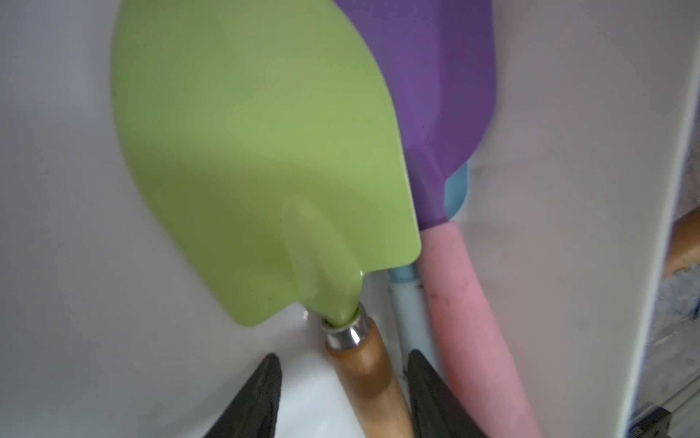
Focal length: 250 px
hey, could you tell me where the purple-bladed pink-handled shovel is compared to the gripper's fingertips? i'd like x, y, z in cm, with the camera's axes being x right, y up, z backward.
(2.9, 10.9, 1.2)
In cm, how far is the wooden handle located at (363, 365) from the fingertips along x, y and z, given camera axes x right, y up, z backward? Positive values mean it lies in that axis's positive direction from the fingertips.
(0.7, 0.1, 0.4)
